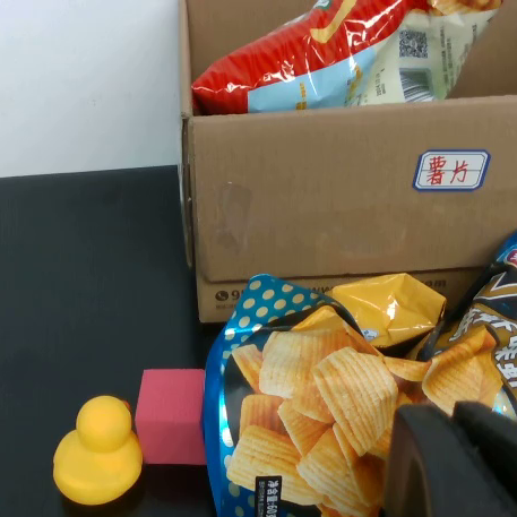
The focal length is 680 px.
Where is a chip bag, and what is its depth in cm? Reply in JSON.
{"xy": [352, 51], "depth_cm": 46.5}
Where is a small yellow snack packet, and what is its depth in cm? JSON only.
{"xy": [395, 308], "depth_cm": 41.4}
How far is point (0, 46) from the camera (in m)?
0.625
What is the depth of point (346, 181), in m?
0.412
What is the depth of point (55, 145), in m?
0.687
